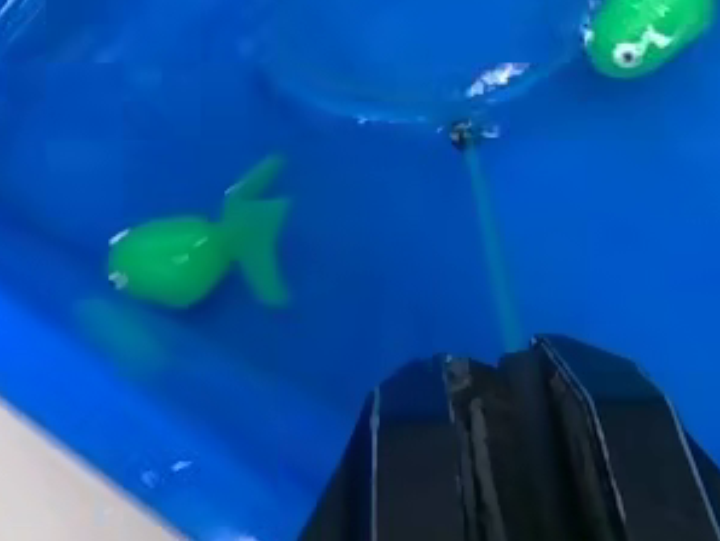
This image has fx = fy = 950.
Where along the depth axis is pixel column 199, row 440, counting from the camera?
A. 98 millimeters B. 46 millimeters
A
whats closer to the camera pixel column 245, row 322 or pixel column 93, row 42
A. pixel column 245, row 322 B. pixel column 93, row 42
A
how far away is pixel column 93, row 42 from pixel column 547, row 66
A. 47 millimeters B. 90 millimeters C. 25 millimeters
B
